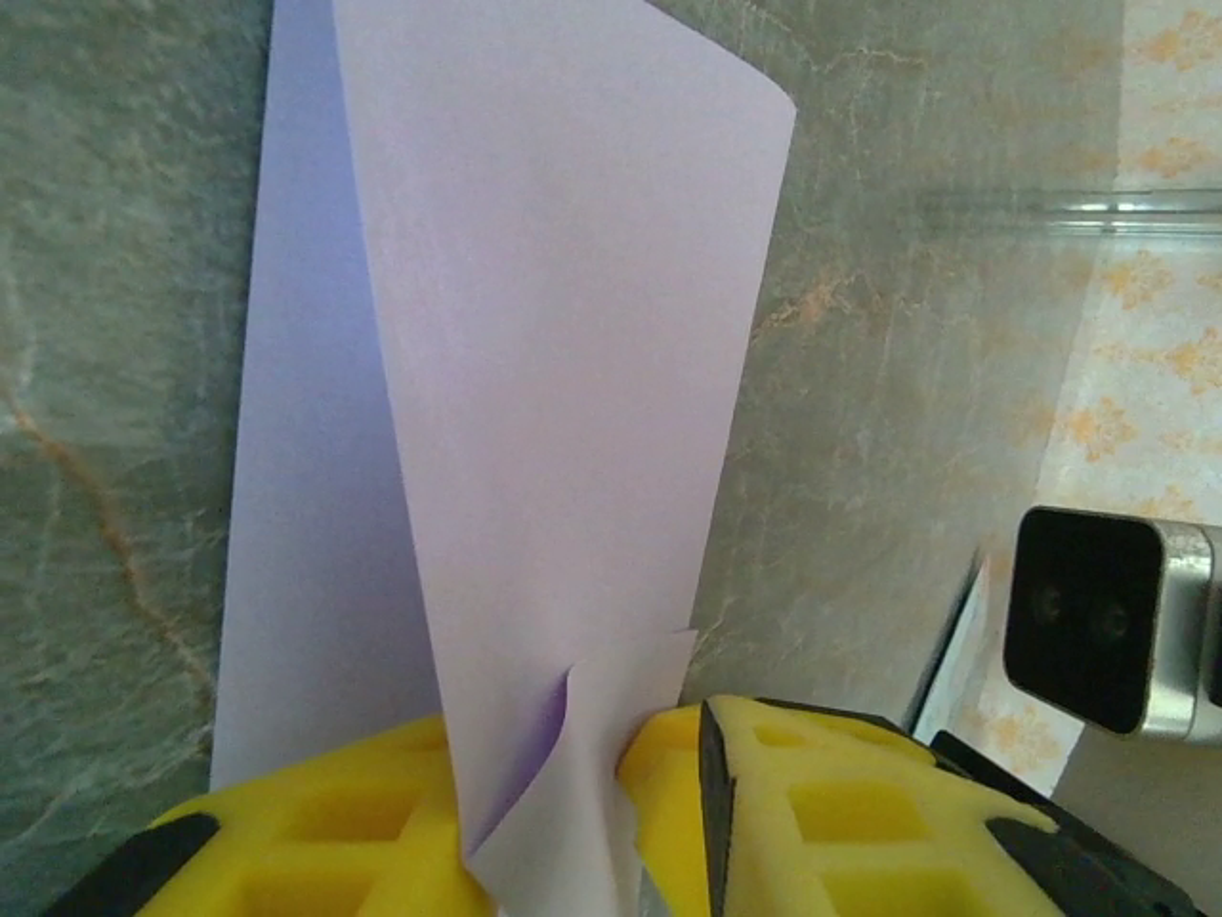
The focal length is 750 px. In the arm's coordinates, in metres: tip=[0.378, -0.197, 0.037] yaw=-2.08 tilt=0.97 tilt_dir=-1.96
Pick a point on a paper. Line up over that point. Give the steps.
Paper: pixel (569, 163)
Going straight down, the gripper lands at: (474, 673)
Error right in the picture ≈ 0.024 m
Error up in the picture ≈ 0.067 m
Picture right, in the arm's axes = (cos(yaw), sin(yaw)) = (cos(-2.08), sin(-2.08)) = (-0.487, -0.873)
Picture up, in the arm's axes = (-sin(yaw), cos(yaw)) = (0.873, -0.487)
Move = error right × picture right + error up × picture up = 0.024 × (-0.487, -0.873) + 0.067 × (0.873, -0.487) = (0.047, -0.054) m
Target = tip + move = (0.378, -0.197) + (0.047, -0.054) = (0.425, -0.251) m
Distance to move = √(0.047² + (-0.054)²) = 0.072 m
Lined up already (within 0.02 m)? 0.072 ≥ 0.02, so no
